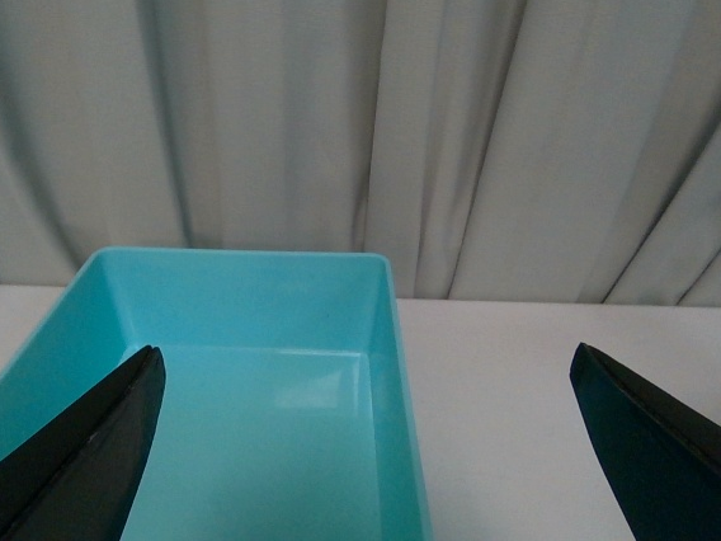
Q1. lateral offset of the turquoise bin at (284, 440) from the end effector's fingertips.
A1. Left: 3.1 cm

Q2. What is the depth gap between the gripper fingertips and the turquoise bin, along the approach direction only?
A2. Approximately 17.8 cm

